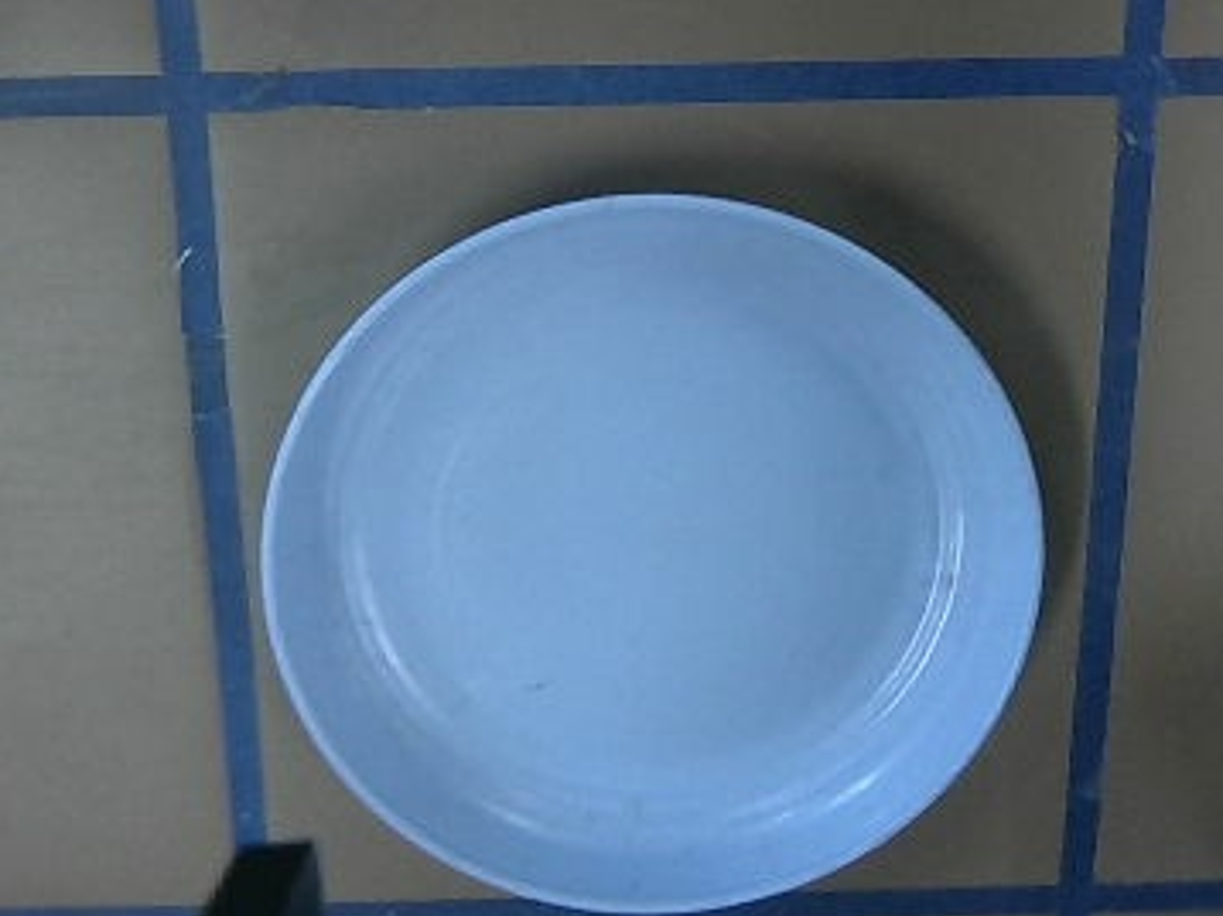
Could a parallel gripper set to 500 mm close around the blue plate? Yes.
